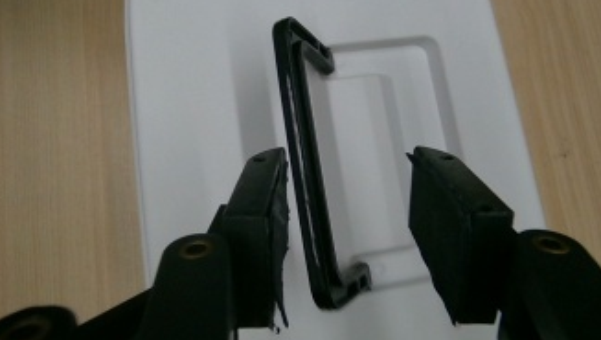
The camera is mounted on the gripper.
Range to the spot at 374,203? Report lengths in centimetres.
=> roughly 17.3 cm
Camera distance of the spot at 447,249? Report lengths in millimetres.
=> roughly 80 mm
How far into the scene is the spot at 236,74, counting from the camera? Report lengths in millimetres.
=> roughly 176 mm
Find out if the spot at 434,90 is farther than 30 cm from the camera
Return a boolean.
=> false
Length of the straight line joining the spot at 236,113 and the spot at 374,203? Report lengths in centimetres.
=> roughly 7.1 cm
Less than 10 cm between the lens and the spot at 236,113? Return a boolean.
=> false
